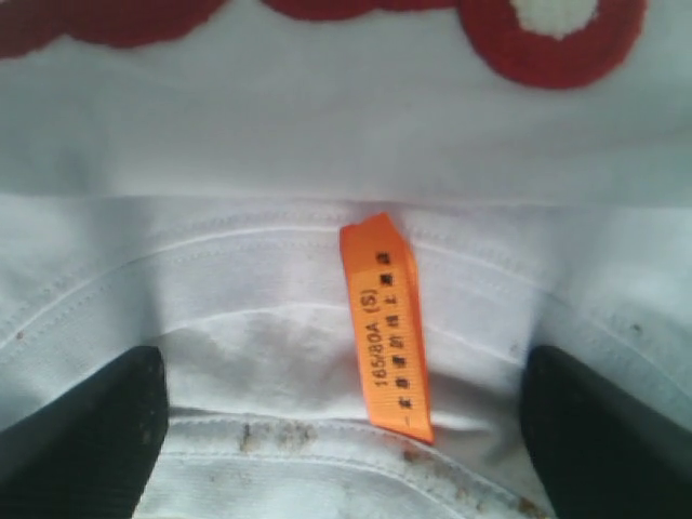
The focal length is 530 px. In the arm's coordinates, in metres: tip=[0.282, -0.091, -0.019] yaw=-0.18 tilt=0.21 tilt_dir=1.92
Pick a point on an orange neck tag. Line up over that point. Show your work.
Orange neck tag: pixel (387, 324)
Going straight down, the gripper lands at: (342, 379)
Error right in the image ≈ 0.010 m
Error up in the image ≈ 0.017 m
Image right, in the arm's axes = (cos(yaw), sin(yaw)) = (cos(-0.18), sin(-0.18)) = (0.984, -0.179)
Image up, in the arm's axes = (-sin(yaw), cos(yaw)) = (0.179, 0.984)
Move = error right × image right + error up × image up = 0.010 × (0.984, -0.179) + 0.017 × (0.179, 0.984) = (0.013, 0.015) m
New position = tip + move = (0.282, -0.091) + (0.013, 0.015) = (0.295, -0.076) m
Length of the move = √(0.013² + 0.015²) = 0.01985 m
Lined up already (within 0.02 m)? 0.01985 < 0.02, so yes
